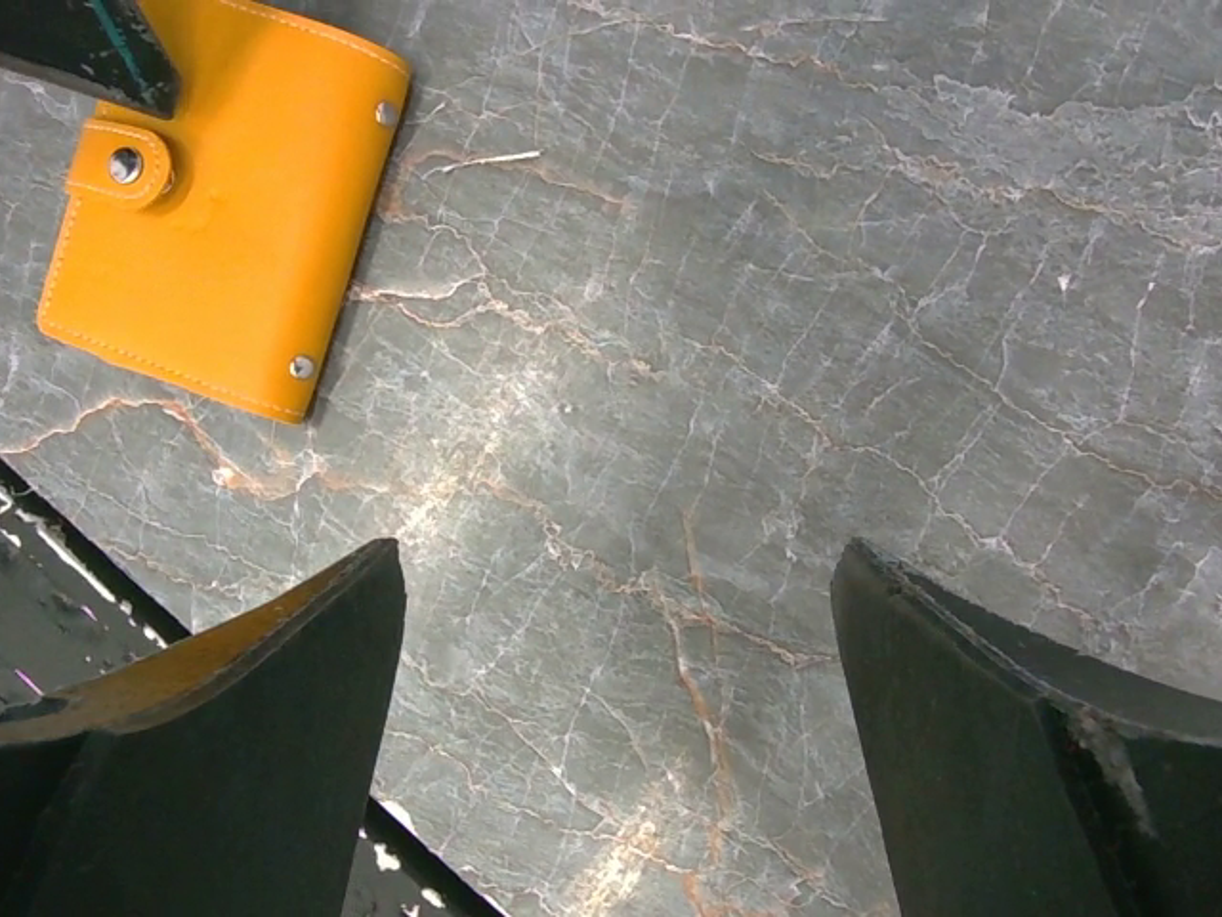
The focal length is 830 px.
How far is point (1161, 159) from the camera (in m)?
0.202
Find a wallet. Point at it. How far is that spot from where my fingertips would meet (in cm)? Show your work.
Where the fingertips would meet: at (617, 554), depth: about 15.0 cm
Wallet: at (222, 195), depth: about 22.0 cm
Forward = object depth - fingertip depth = 22.0 - 15.0 = 7.0 cm
Right of the fingertips: about -10.7 cm
Down from the fingertips: about -8.8 cm
Distance = sqrt(forward^2 + right^2 + down^2) = sqrt(7.0^2 + (-10.7)^2 + (-8.8)^2) = 15.5 cm
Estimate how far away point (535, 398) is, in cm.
22.6
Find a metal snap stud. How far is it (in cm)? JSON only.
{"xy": [126, 161], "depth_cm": 21.6}
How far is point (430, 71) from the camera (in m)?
0.231
